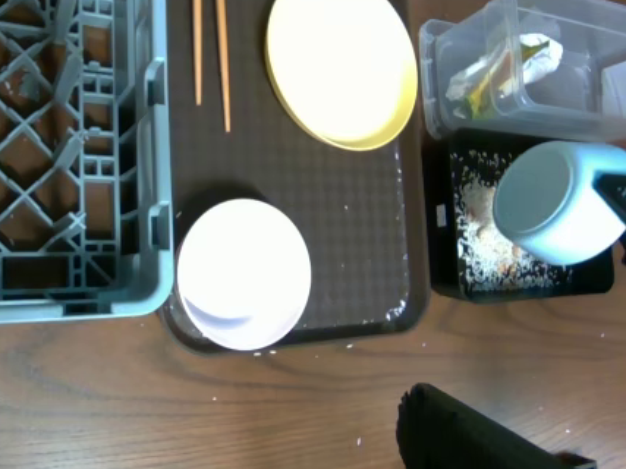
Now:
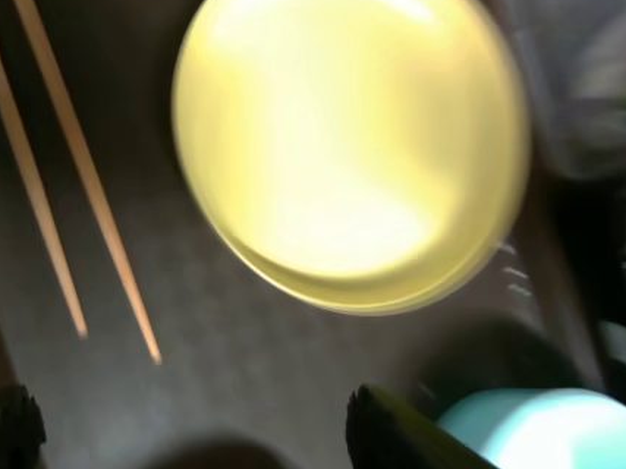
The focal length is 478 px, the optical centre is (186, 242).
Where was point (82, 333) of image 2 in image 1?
[198, 103]
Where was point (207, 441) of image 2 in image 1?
[240, 184]
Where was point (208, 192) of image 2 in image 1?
[270, 66]
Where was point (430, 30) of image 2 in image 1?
[384, 37]
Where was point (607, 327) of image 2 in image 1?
[436, 208]
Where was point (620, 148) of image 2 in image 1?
[457, 126]
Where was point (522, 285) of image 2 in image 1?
[401, 178]
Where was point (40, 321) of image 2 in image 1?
[180, 93]
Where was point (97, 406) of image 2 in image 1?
[195, 144]
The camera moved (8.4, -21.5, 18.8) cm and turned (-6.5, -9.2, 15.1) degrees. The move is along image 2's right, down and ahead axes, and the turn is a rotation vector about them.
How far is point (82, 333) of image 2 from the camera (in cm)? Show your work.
Match in image 1: (198, 103)
Lens distortion: small
Without the rotation = (198, 103) rotated by (6.5, 9.2, -15.1) degrees = (231, 32)
Parallax in y = 32 - 333 = -301 px
Pixels from centre = 32 - 242 = -210 px
Depth = (focal length * move down - pixels from centre * move ahead) / parallax = (478 * (-21.5) - (-210) * 18.8) / (-301) = (-10277 - (-3948)) / (-301) = -6329 / (-301) = 21.0 cm
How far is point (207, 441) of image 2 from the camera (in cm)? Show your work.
Match in image 1: (240, 184)
Lens distortion: small
Without the rotation = (240, 184) rotated by (6.5, 9.2, -15.1) degrees = (296, 103)
Parallax in y = 103 - 441 = -338 px
Pixels from centre = 103 - 242 = -139 px
Depth = (focal length * move down - pixels from centre * move ahead) / parallax = (478 * (-21.5) - (-139) * 18.8) / (-338) = (-10277 - (-2613.2)) / (-338) = -7663.8 / (-338) = 22.7 cm
